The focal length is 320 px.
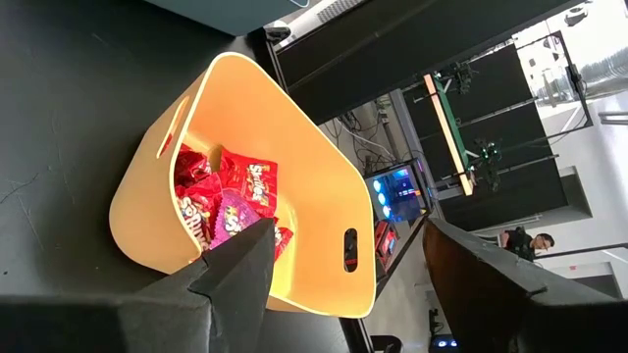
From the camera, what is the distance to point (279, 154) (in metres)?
0.398

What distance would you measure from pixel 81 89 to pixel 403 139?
9.569ft

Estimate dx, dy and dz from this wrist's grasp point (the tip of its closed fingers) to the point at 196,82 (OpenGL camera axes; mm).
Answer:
(-106, 93, -139)

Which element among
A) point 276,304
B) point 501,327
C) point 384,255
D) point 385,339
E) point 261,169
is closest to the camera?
point 501,327

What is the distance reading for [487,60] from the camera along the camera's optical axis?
3.297 meters

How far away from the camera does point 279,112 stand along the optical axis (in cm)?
34.5

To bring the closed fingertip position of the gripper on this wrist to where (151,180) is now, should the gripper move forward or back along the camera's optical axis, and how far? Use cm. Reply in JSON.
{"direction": "forward", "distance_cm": 10.2}

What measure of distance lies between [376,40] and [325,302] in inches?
44.50

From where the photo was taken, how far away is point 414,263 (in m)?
3.471

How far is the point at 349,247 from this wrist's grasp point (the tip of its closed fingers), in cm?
31.7

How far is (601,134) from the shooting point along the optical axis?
140.75 inches

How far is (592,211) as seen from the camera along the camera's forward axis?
3.789m

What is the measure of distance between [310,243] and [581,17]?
169.47 inches

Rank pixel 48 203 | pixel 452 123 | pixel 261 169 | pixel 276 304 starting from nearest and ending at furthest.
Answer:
pixel 48 203 → pixel 276 304 → pixel 261 169 → pixel 452 123

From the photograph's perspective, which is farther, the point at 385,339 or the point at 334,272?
the point at 385,339

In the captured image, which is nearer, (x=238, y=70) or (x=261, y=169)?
(x=238, y=70)

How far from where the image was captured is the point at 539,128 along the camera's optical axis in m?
3.237

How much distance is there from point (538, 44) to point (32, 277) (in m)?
3.956

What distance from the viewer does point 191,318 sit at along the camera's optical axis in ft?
0.176

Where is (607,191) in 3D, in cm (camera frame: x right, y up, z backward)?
(334.1, -15.0, -365.8)

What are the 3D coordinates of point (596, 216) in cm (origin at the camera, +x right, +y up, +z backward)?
(330.4, -44.8, -377.0)

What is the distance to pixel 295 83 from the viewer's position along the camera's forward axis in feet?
4.626

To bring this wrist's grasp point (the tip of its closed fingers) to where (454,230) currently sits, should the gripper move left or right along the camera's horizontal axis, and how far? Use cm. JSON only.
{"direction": "right", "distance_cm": 2.9}

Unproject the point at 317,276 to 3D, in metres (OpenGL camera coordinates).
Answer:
(-0.002, -0.126, -0.412)

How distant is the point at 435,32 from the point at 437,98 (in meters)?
1.452

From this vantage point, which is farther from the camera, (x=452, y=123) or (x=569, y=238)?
(x=569, y=238)

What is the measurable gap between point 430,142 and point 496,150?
27.45 inches
